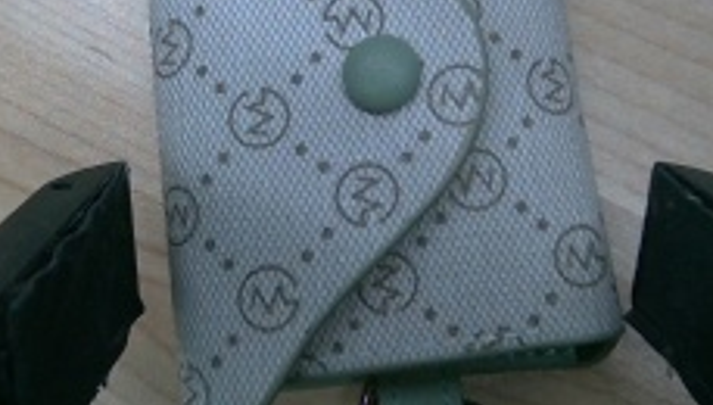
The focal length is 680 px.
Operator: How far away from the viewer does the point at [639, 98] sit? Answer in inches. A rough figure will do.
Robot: 5 inches
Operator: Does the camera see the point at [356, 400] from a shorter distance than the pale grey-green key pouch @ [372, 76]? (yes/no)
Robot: no
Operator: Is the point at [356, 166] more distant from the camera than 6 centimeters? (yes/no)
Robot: yes
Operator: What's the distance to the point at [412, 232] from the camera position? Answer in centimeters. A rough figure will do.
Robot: 9 centimeters
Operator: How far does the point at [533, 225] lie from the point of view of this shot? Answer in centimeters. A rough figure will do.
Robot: 9 centimeters
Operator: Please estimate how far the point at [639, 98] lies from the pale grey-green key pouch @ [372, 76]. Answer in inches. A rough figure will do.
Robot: 2 inches
